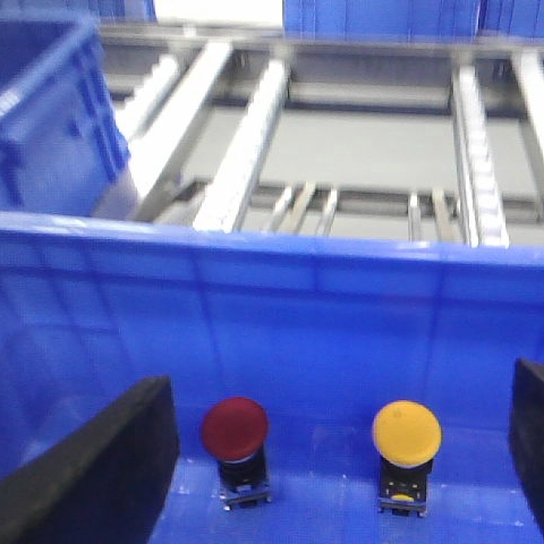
### Report the horizontal and vertical correction that brings the gripper in line with the dark red domed cap at 235,427.
a) right 59 mm / up 132 mm
b) left 59 mm / down 132 mm
c) left 59 mm / up 132 mm
d) right 59 mm / down 132 mm
b

### The blue crate at 325,329 sideways from the fingers: how far?
Left 8 mm

### In the wrist camera image, what side-to-side and up-down translation aligns the tool tip with the yellow button at 406,430?
a) left 38 mm / down 130 mm
b) right 38 mm / up 130 mm
c) right 38 mm / down 130 mm
d) left 38 mm / up 130 mm
c

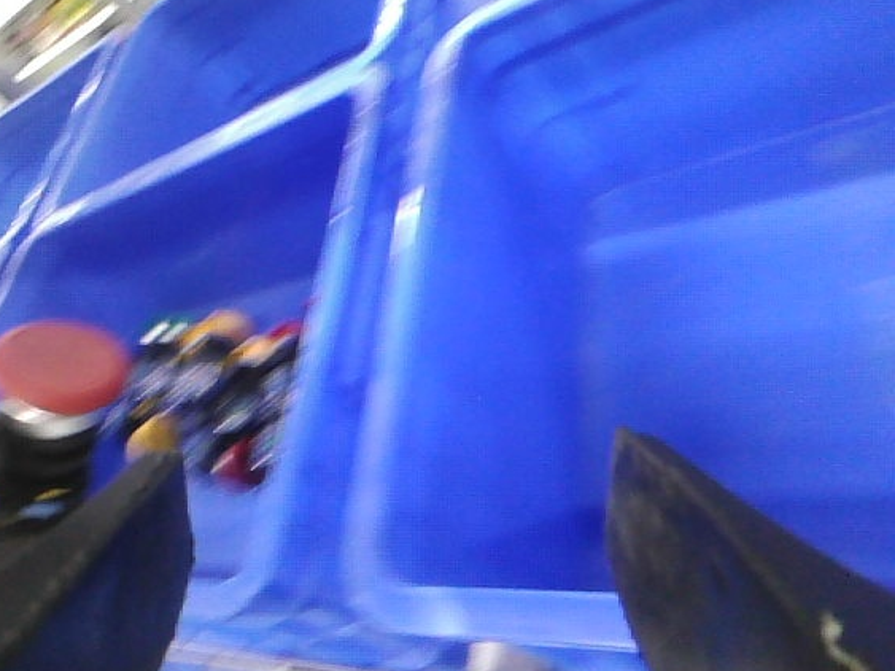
### The red button at 65,368 sideways from the fingers: how far?
a) right 91 mm
b) left 91 mm
b

